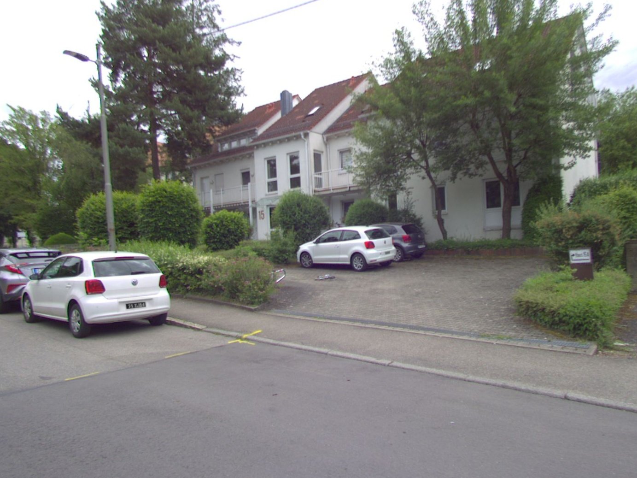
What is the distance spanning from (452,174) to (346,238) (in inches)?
278

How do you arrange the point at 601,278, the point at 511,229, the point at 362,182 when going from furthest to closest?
1. the point at 362,182
2. the point at 511,229
3. the point at 601,278

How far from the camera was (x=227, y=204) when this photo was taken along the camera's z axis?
19.3 m

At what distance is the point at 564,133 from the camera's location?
663 inches

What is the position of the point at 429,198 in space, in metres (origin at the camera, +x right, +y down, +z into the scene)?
(5.05, -1.78, 20.85)

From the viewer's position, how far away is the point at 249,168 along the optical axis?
27.7m

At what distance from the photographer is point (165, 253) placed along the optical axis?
340 inches

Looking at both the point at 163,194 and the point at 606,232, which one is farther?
the point at 163,194

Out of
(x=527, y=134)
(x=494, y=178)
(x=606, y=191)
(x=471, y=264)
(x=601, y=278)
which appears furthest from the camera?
(x=494, y=178)

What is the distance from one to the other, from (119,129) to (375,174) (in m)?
13.6

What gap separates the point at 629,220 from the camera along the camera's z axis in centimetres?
1053

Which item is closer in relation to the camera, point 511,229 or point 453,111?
point 511,229

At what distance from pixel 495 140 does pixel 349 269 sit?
1256 centimetres

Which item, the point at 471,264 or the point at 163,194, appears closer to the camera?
the point at 471,264

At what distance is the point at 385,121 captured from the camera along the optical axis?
18099 millimetres

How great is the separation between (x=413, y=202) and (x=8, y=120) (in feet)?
165

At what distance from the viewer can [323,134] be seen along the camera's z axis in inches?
1021

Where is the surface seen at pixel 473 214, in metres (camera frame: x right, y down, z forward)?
(5.98, -0.91, 17.75)

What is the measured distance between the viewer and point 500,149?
18.3 meters

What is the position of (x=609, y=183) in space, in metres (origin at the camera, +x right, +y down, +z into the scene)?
(6.18, -1.15, 9.78)

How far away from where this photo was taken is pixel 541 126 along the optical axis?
1785 centimetres

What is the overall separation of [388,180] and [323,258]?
1201 centimetres

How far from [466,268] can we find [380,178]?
41.6 feet
